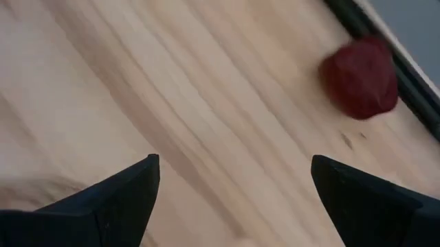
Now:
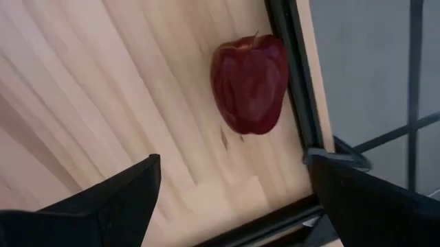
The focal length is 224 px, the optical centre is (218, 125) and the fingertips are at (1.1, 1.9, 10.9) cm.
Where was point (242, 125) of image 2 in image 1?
[366, 104]
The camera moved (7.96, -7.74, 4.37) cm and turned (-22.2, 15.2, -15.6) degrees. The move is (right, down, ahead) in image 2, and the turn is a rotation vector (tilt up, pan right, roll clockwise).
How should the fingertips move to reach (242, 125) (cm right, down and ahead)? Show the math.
In image 1: (366, 104)
Lens distortion: small
With the camera's turn undone = (366, 104) rotated by (22.2, -15.2, 15.6) degrees = (311, 51)
Disparity in y = 51 - 125 = -74 px
Pixels from centre = 51 - 125 = -74 px
Depth = (focal length * move down - pixels from centre * move ahead) / disparity = (224 * (-7.74) - (-74) * 4.37) / (-74) = (-1733.76 - (-323.38)) / (-74) = -1410.38 / (-74) = 19.1 cm
Right of the camera = (x - centre x) * depth / focal length = (242 - 218) * 19.1 / 224 = 2.0 cm
Down from the camera = (y - centre y) * depth / focal length = (125 - 125) * 19.1 / 224 = 0.0 cm
From the fingertips = (right, down, depth) - fingertips = (2.0, 0.0, 19.1) - (1.1, 1.9, 10.9) = (0.9, -1.9, 8.2) cm
Would the fingertips close on that exact spot? no
